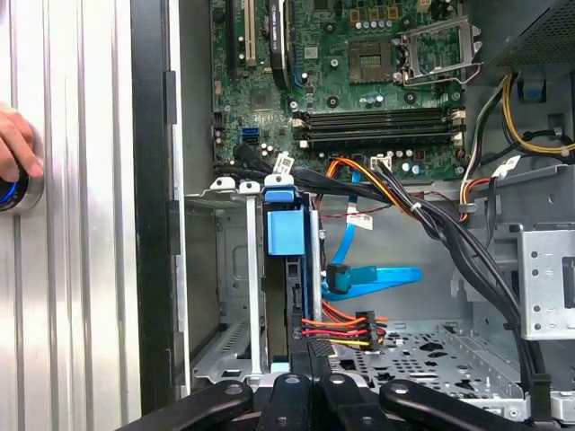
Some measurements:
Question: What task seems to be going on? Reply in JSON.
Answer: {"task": "working inside an open desktop computer, perhaps taking it apart or assembling it"}

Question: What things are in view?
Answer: open computer case, motherboard, cables, blue plastic parts, gripper, hand, slatted metal surface

Question: Of the point at [324, 101] and the point at [286, 235], which lies nearer to the camera?
Answer: The point at [286, 235].

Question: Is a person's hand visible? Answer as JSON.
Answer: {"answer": "yes"}

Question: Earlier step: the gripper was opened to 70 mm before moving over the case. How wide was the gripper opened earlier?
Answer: 70 mm

